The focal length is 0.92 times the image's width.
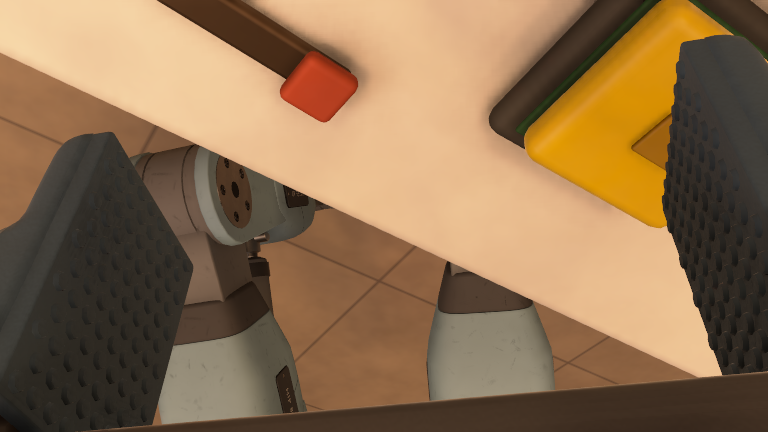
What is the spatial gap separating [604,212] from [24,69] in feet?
3.901

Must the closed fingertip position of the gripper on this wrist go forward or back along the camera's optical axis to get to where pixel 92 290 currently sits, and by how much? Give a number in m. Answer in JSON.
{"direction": "back", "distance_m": 0.020}

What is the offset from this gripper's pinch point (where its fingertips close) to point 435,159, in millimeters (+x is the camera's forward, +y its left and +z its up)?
(233, -23, 20)

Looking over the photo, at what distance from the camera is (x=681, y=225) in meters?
0.122

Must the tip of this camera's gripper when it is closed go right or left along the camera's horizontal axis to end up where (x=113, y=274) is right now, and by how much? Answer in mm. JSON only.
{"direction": "left", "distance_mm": 48}

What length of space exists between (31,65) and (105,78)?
3.4cm

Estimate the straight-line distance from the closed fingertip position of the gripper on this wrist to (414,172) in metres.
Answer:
0.240

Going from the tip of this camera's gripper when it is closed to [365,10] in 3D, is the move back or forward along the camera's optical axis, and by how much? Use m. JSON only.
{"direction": "forward", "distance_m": 0.174}

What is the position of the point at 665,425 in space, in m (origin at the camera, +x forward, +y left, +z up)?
(0.062, -0.024, -0.018)

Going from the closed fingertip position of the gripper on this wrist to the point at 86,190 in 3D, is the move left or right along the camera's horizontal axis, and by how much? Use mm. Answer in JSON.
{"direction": "left", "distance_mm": 51}

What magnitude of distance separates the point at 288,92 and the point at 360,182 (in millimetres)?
78

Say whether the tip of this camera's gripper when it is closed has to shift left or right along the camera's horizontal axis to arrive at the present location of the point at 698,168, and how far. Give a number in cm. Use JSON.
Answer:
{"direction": "right", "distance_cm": 4.5}

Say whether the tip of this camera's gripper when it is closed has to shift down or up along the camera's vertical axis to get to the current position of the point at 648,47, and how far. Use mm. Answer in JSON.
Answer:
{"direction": "up", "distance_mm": 56}

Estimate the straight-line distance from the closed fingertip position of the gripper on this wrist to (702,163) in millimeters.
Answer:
51

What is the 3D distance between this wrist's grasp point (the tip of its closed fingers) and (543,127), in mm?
191

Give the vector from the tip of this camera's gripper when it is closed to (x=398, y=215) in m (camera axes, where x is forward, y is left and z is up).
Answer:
(0.263, -0.005, -0.008)

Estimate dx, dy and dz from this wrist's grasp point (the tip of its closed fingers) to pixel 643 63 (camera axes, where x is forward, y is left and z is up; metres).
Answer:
(0.145, -0.098, 0.051)

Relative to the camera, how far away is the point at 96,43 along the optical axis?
32.0 centimetres

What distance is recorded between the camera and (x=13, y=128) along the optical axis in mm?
1364

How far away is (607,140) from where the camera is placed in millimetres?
304
